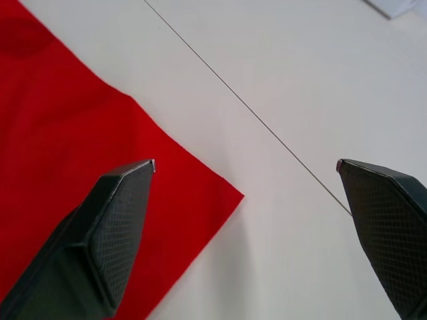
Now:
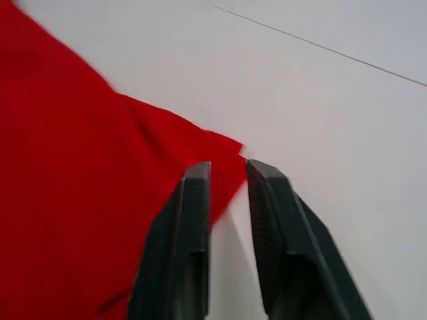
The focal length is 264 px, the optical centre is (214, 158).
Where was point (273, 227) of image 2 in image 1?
on the gripper
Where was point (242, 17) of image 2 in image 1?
[185, 50]
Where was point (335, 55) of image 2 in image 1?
[271, 149]
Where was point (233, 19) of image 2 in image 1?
[174, 49]
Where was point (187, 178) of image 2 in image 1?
on the gripper
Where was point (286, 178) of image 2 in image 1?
on the gripper
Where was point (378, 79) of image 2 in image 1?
[304, 200]
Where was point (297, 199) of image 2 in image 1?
on the gripper
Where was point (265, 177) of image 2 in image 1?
on the gripper
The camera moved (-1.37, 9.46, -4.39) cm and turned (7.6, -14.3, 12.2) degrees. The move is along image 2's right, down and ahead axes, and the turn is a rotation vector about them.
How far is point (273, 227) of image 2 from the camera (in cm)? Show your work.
Same point in image 1: it moves with the camera, so can't triangulate
Estimated depth ≈ 6.3 cm
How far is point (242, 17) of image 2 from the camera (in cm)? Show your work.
Same point in image 1: (185, 50)
Lens distortion: small
Corrected for the turn = (185, 50) rotated by (-7.6, 14.3, -12.2) degrees = (233, 91)
Shift in y = 91 - 17 = 74 px
Pixels from centre = 91 - 158 = -67 px
Depth = (focal length * move down - pixels from centre * move ahead) / shift = (264 * 9.46 - (-67) * (-4.39)) / 74 = (2497.44 - 294.13) / 74 = 2203.31 / 74 = 29.8 cm
